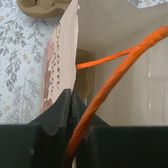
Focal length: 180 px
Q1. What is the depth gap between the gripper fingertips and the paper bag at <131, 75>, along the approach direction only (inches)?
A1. 3.0 inches

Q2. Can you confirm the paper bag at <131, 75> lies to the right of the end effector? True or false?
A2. True

